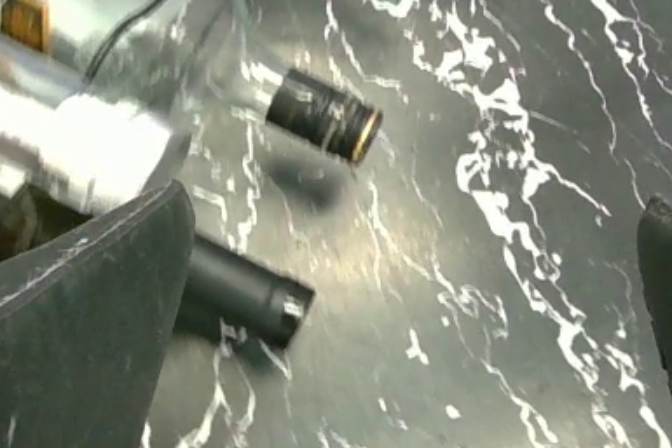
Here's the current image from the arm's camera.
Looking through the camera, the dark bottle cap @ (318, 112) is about 33.7 cm away.
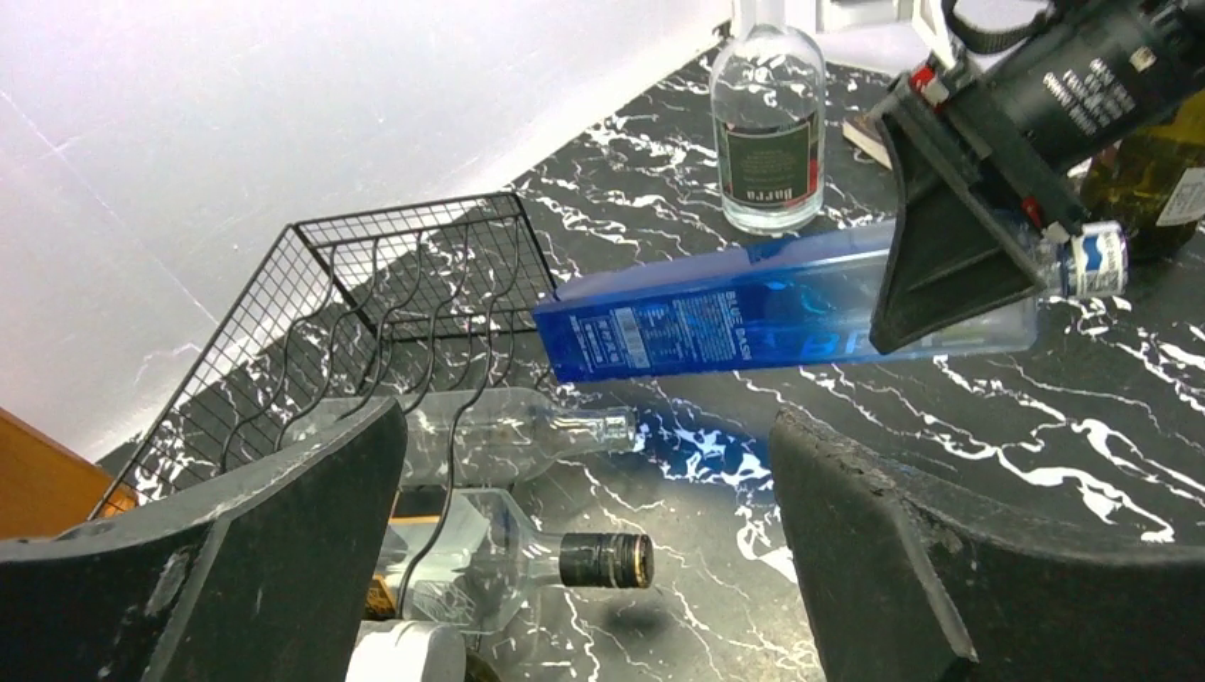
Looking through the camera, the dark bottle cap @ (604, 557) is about 32.9 cm away.
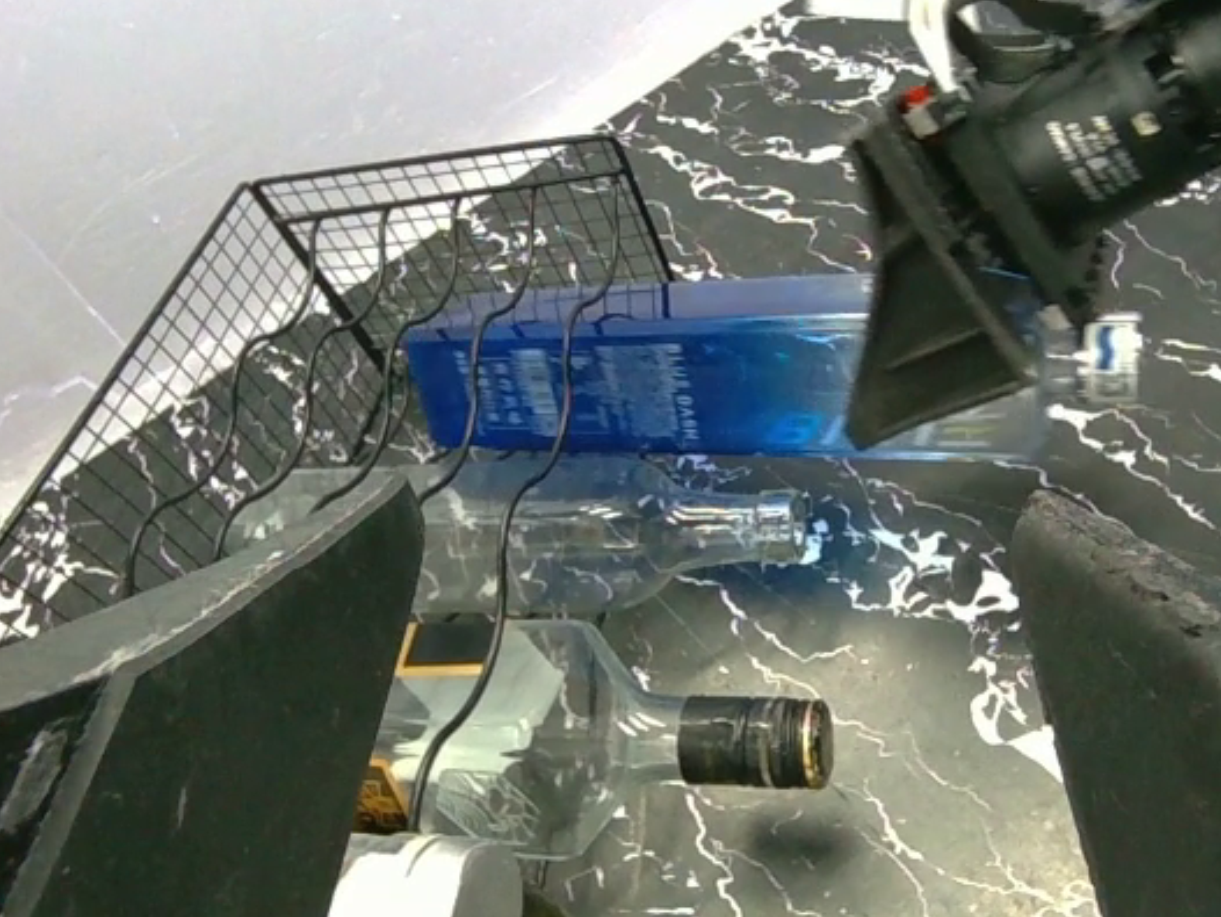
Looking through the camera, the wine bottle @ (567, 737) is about 34.5 cm away.
